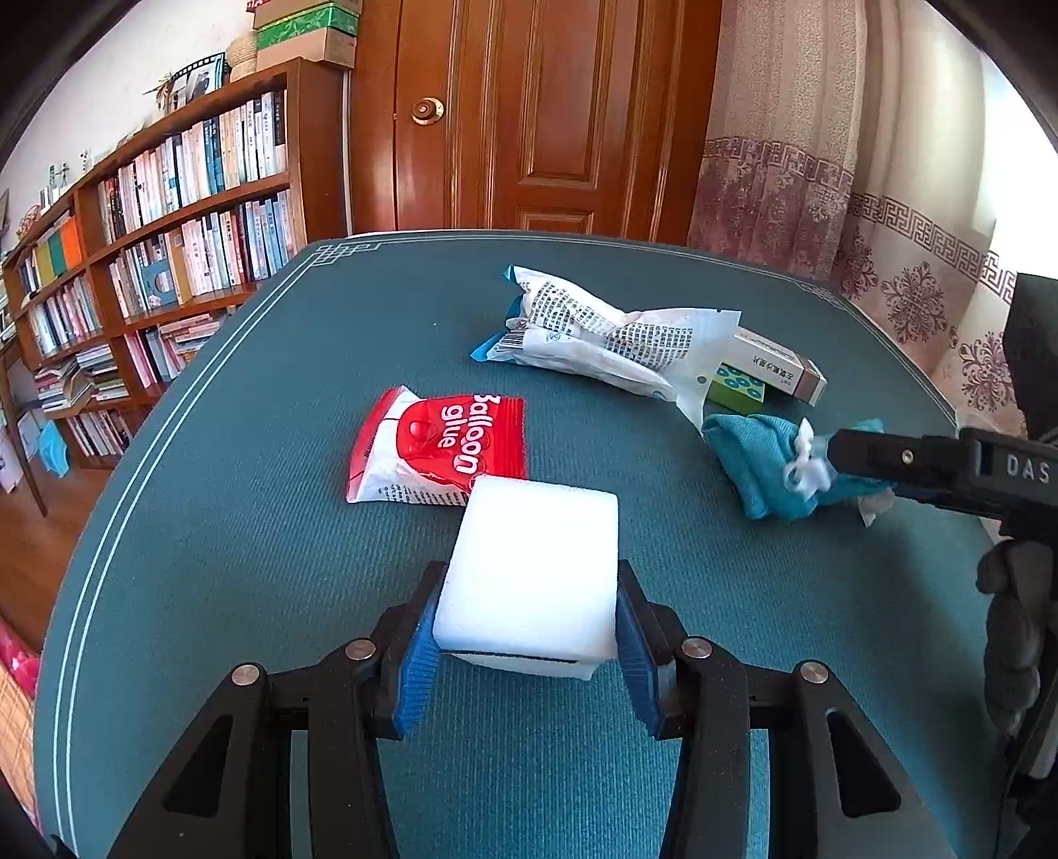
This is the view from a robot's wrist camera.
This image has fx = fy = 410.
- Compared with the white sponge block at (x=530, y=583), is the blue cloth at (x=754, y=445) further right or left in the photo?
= right
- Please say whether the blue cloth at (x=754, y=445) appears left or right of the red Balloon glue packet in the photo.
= right
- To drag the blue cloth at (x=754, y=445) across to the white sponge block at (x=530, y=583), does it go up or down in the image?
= down
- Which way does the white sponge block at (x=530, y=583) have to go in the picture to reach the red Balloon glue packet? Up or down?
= up
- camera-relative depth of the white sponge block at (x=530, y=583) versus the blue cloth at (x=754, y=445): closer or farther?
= closer
